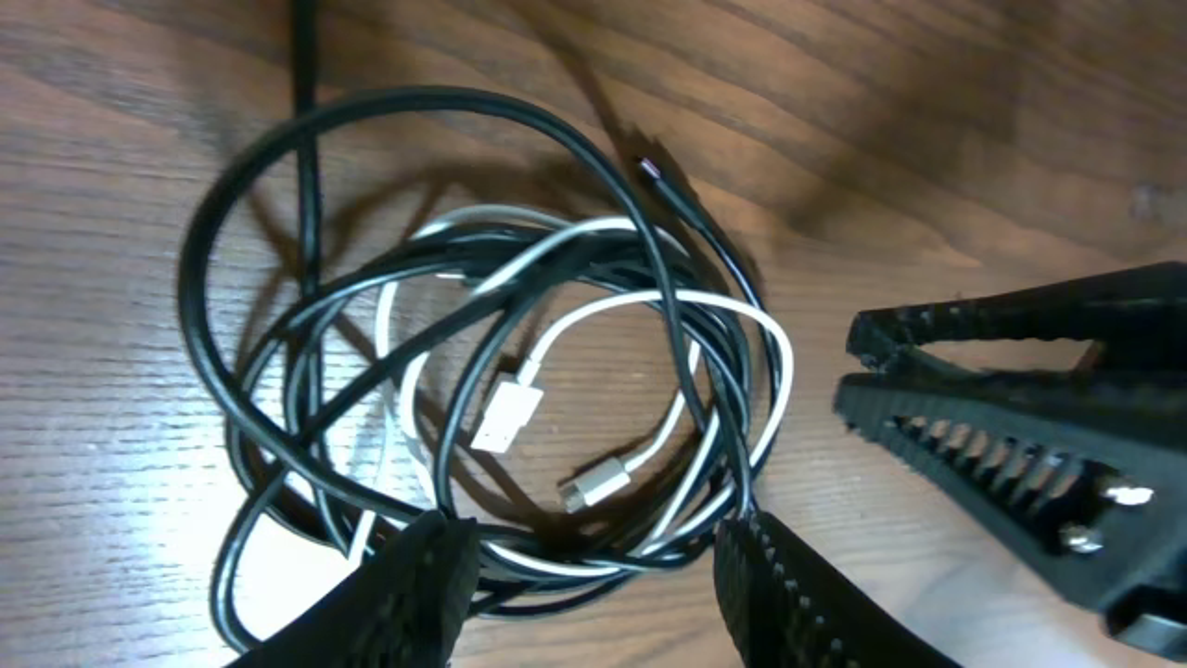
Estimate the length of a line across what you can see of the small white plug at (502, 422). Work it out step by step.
Real size ≈ 2.4 cm
Opposite edges: (488, 450), (521, 385)
Size in pixels = sqrt((521 - 488)^2 + (450 - 385)^2) = 73 px
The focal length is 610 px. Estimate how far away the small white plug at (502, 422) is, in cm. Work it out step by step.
Depth = focal length * real size / size in pixels = 610 * 2.4 / 73 = 20.1 cm
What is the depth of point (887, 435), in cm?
16.1
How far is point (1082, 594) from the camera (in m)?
0.141
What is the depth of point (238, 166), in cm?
13.3
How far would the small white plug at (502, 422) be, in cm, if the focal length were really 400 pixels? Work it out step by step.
Depth = focal length * real size / size in pixels = 400 * 2.4 / 73 = 13.2 cm
